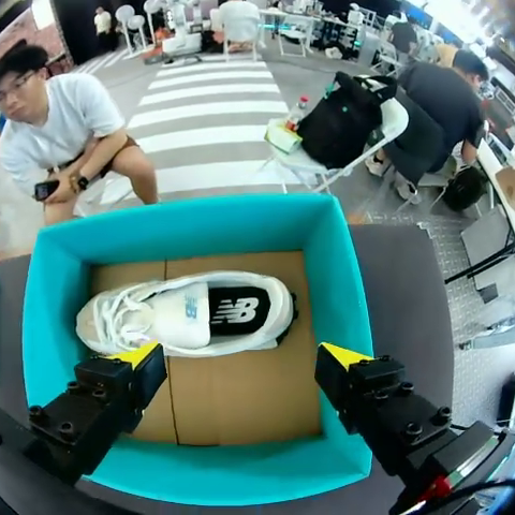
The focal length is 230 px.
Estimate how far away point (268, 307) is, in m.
0.263
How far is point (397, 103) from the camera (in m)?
0.555
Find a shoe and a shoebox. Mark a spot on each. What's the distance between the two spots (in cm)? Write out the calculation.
Shoe: at (216, 313), depth ≈ 26.6 cm
Shoebox: at (239, 429), depth ≈ 25.2 cm
Offset in the image plane ≈ 17.3 cm
Depth offset = 26.6 − 25.2 = 1.4 cm
Distance = √(offset in the image plane² + depth offset²) = √(17.3² + 1.4²) = 17.4 cm
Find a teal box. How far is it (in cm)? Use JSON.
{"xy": [179, 225], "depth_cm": 24.7}
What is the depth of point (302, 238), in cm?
30.2
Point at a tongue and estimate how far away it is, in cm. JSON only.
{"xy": [179, 324], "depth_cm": 21.2}
